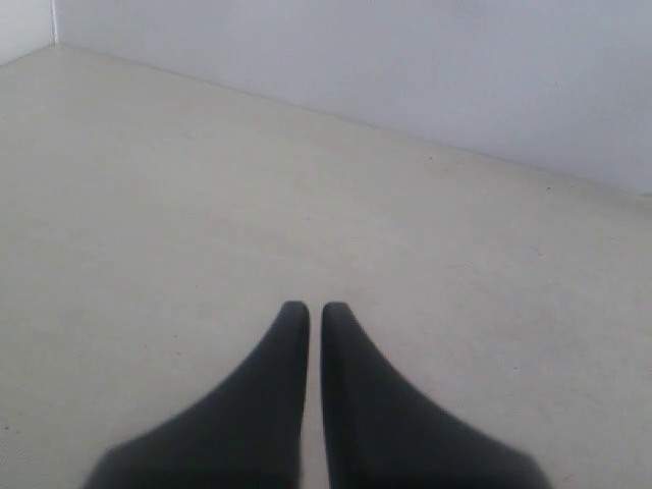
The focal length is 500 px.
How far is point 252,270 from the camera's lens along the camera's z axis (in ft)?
1.29

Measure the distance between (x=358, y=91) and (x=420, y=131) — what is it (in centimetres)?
9.9

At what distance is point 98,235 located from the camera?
0.39 meters

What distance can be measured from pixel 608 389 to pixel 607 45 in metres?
0.40

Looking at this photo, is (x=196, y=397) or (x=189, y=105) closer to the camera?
(x=196, y=397)

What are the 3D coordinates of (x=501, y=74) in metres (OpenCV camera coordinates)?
(0.214, -0.177, 0.608)

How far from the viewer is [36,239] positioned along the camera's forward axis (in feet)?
1.23

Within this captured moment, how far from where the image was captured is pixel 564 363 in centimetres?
38.0

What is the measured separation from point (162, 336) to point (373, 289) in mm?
166

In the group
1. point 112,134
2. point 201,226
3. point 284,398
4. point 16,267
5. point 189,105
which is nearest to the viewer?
point 284,398

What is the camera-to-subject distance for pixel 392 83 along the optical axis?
63.7cm

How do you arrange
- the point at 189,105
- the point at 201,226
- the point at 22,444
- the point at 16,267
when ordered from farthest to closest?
the point at 189,105
the point at 201,226
the point at 16,267
the point at 22,444

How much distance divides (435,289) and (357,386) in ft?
1.17

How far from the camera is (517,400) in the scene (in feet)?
1.12

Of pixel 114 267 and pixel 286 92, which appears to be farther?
pixel 286 92

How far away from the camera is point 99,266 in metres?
0.37

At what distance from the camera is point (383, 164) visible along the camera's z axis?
23.23 inches

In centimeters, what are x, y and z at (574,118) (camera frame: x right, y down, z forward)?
(30.8, -12.7, 62.4)

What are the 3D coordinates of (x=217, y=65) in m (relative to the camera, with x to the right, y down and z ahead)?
(-0.141, -0.207, 0.666)

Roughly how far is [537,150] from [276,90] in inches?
13.82

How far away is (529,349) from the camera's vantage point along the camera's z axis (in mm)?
384

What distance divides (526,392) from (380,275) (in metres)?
0.14

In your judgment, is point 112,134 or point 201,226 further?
point 112,134
